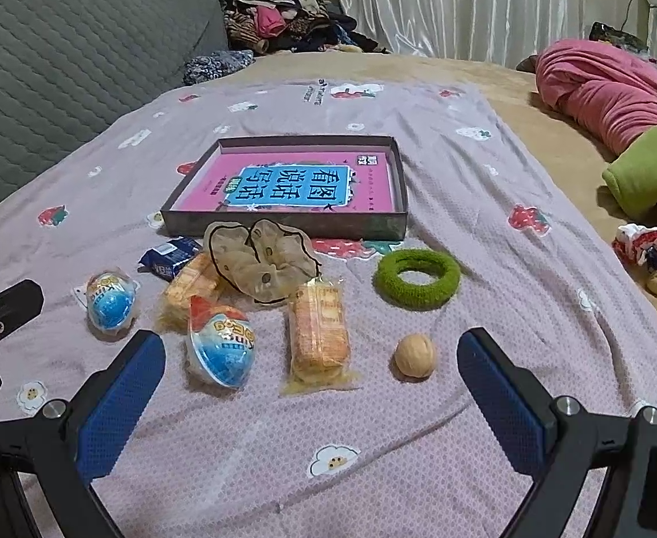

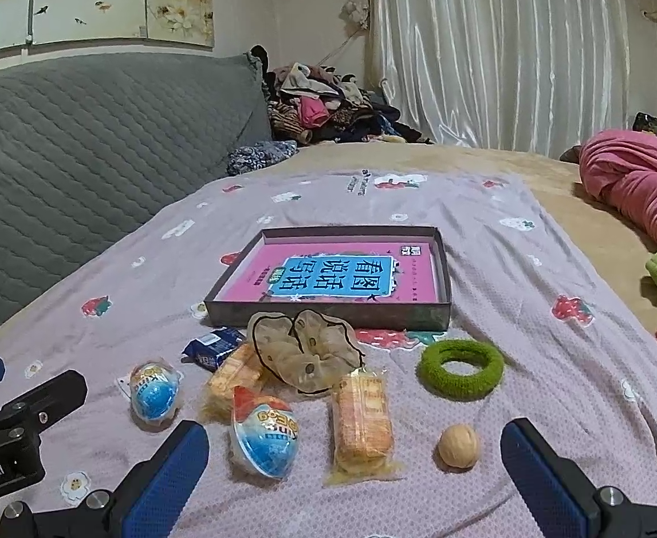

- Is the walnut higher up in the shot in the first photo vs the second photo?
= yes
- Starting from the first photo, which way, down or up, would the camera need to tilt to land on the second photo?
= up
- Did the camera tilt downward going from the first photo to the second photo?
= no
